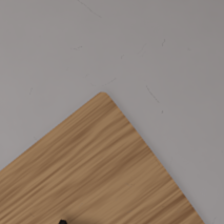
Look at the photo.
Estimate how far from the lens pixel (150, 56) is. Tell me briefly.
Pixel (150, 56) sits about 17.6 in away.
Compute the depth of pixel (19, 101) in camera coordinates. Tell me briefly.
Maybe 18.2 in.
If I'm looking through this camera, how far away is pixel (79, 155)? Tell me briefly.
Its depth is about 17.0 in.
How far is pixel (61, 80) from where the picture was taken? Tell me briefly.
The camera is 18.0 in from pixel (61, 80).
